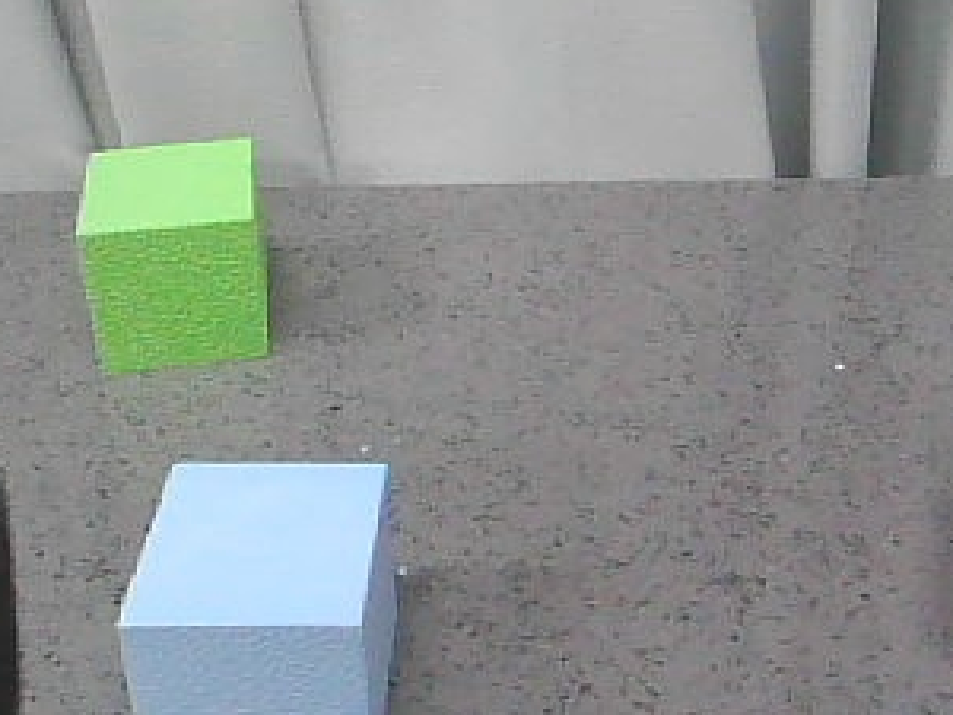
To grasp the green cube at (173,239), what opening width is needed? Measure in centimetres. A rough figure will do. 6 centimetres.
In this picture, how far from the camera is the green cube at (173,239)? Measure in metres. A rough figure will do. 0.54 metres.
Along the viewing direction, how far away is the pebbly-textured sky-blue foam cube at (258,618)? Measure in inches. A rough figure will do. 15 inches.
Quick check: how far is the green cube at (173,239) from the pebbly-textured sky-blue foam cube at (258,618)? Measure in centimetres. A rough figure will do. 19 centimetres.
